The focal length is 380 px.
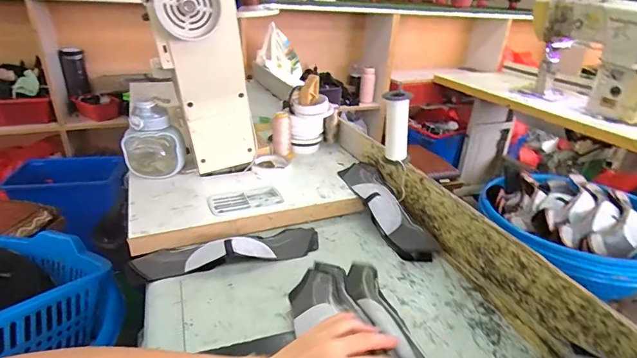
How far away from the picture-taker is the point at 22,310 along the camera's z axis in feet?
1.888

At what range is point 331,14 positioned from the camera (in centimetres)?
191.7

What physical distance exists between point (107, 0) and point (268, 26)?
61.1 centimetres

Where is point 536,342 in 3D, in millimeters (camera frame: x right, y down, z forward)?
(309, 233, 533)

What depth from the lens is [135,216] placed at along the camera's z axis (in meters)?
0.691

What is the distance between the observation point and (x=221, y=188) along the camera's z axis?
79.9 cm

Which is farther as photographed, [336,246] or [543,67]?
[543,67]

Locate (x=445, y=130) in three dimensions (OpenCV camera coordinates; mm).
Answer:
(683, -261, 2017)

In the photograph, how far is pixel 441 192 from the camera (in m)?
0.694

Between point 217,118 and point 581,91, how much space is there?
5.757 feet

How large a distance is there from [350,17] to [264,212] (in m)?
1.572

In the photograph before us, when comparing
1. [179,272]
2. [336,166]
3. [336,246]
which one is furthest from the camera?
[336,166]

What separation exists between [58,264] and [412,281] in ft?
2.443

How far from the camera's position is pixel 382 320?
1.500 ft

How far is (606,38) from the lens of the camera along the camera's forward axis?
1361 millimetres

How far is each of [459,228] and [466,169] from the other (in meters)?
1.659

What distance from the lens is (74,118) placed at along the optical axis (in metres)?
1.550

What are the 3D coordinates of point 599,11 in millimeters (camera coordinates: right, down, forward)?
(1012, -604, 1352)

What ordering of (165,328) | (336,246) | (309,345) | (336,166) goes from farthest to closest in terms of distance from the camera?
(336,166) > (336,246) > (165,328) > (309,345)

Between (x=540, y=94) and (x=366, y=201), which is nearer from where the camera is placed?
(x=366, y=201)

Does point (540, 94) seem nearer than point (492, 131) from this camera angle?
Yes

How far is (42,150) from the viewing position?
164.0 centimetres

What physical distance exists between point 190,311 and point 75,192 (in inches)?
44.23
